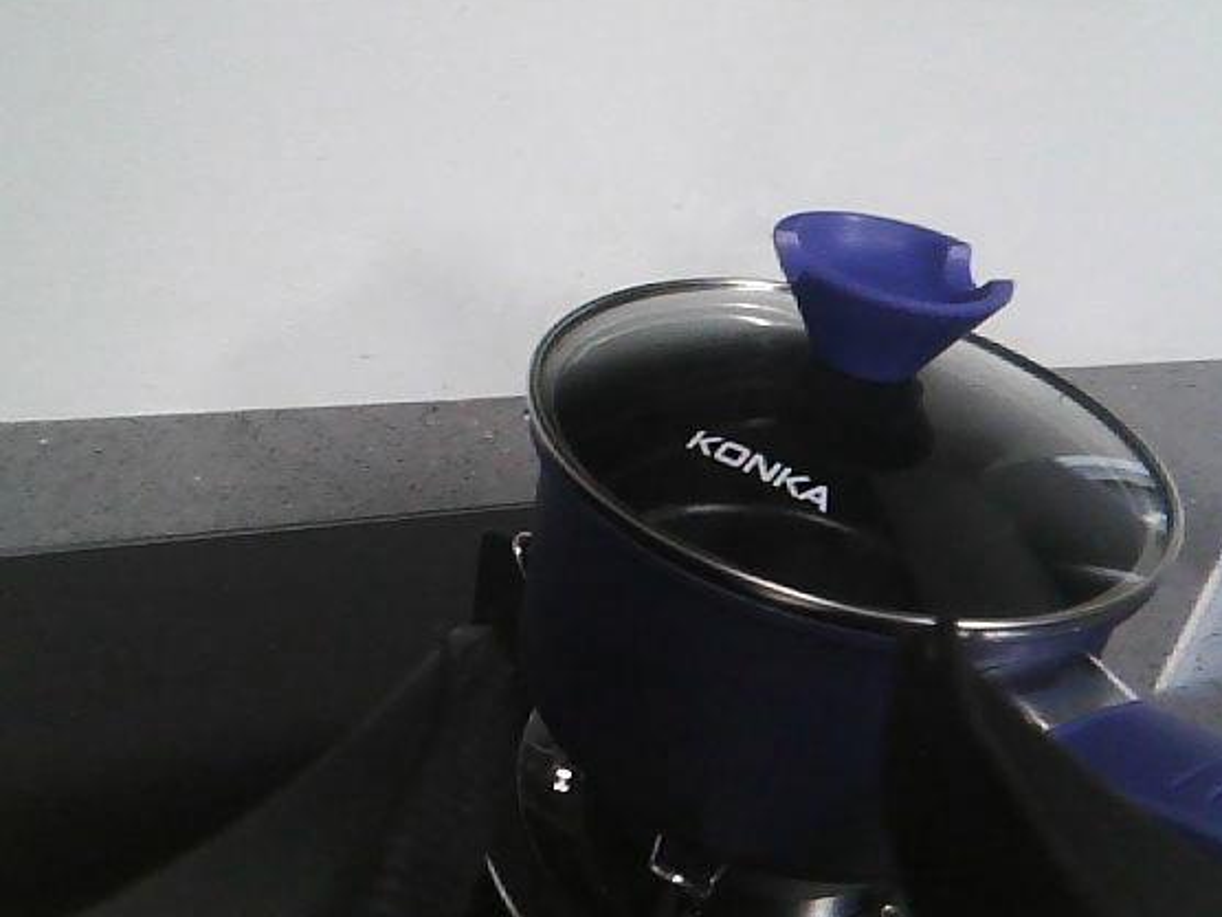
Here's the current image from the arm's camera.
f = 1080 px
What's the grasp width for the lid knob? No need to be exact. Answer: Around 4 centimetres
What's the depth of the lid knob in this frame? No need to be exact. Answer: Around 24 centimetres
